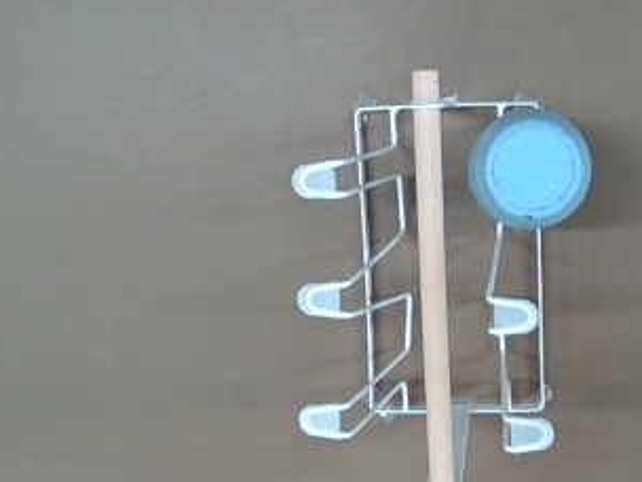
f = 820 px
Depth check: which is nearer the camera, pixel x=423, y=153 or pixel x=556, y=62?
pixel x=423, y=153

Is pixel x=36, y=66 less than 100 centimeters from the camera?
Yes

From where this photo was taken, how far away is pixel x=265, y=436 (cm)? Digits only.
66

How far away does pixel x=286, y=227 sit from the point where this was shot (cm)? Digits only.
63

Distance between pixel x=227, y=286 and pixel x=286, y=227 please
Use cm. Digits only.
7

Compute the depth of pixel x=227, y=286 in camera coordinates. Use cm. Digits only.
64

Distance between pixel x=556, y=62 and pixel x=366, y=459 please
Use cm. Digits only.
33

